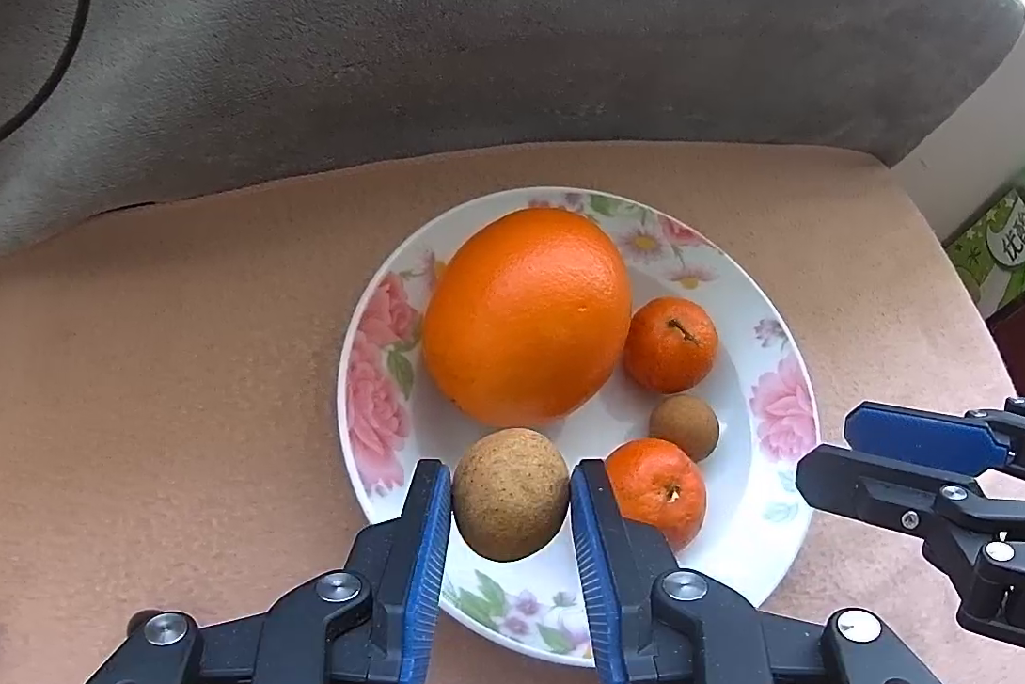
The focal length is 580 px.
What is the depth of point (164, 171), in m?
0.18
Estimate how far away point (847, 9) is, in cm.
22.0
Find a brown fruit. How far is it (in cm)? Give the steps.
Position in the image: (513, 473)
Opposite edges: (510, 429), (510, 560)
Size in pixels = 560 - 429 = 131 px
Physical size ~ 2.9 cm
Depth = focal length * physical size / size in pixels = 580 * 2.9 / 131 = 12.8 cm
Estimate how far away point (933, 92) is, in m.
0.29
